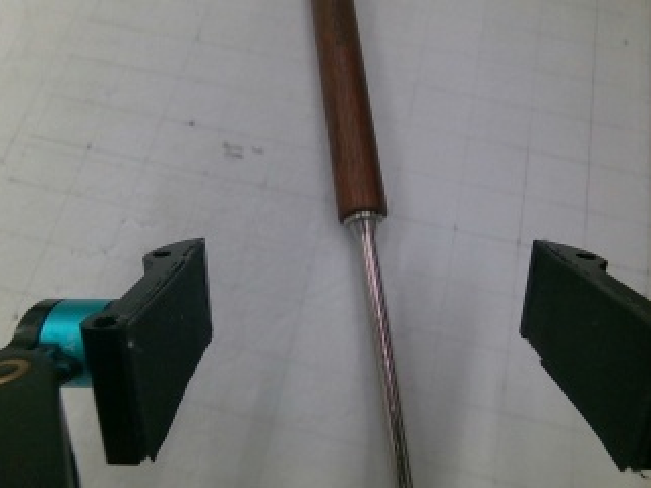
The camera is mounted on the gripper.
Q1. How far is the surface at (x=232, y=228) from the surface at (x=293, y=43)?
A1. 85 mm

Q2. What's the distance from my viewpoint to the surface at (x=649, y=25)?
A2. 191 mm

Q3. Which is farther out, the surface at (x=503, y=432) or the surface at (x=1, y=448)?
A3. the surface at (x=503, y=432)

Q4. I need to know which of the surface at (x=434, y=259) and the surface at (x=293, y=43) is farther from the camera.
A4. the surface at (x=293, y=43)

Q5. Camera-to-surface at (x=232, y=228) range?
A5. 161 mm

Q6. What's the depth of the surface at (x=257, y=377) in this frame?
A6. 146 mm

